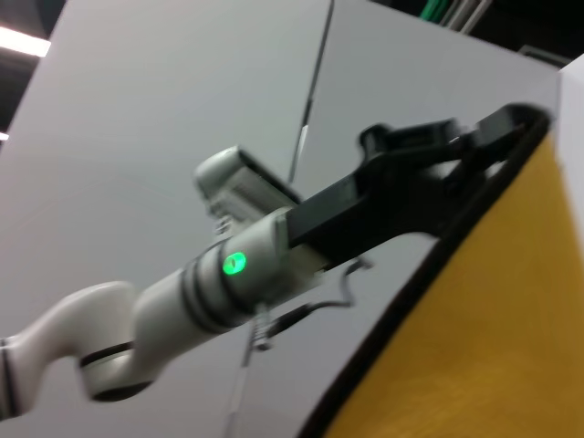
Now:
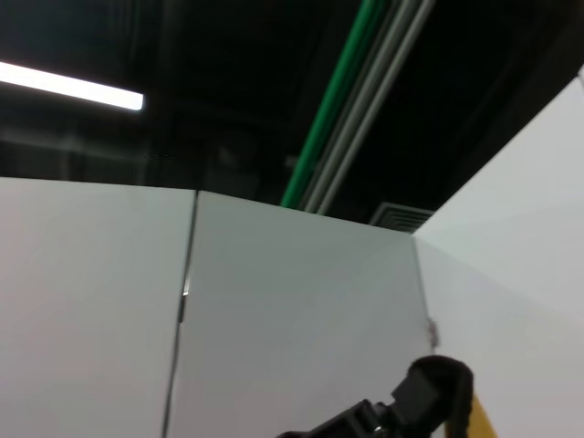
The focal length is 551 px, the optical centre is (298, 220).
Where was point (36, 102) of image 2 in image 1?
out of view
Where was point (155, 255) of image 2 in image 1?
[287, 57]
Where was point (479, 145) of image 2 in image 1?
out of view
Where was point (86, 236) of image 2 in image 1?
[224, 29]
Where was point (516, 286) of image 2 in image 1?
out of view
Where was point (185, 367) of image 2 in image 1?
[306, 166]
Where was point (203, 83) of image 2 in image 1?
out of view
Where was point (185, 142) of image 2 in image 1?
out of view
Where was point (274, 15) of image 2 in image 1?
out of view
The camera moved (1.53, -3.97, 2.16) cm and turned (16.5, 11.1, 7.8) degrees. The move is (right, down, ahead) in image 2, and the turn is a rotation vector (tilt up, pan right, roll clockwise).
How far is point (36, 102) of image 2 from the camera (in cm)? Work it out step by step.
In image 1: out of view, so can't triangulate
Estimated depth ≈ 265.3 cm
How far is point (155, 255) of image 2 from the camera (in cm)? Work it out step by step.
In image 1: (287, 57)
Lens distortion: small
With the camera's turn undone = (287, 57) rotated by (-16.5, -11.1, -7.8) degrees = (170, 228)
Parallax in y = 228 - 255 = -27 px
Pixels from centre = 228 - 220 = 8 px
Depth = (focal length * move down - pixels from centre * move ahead) / parallax = (551 * (-3.97) - 8 * 2.16) / (-27) = (-2187.47 - 17.28) / (-27) = -2204.75 / (-27) = 81.7 cm
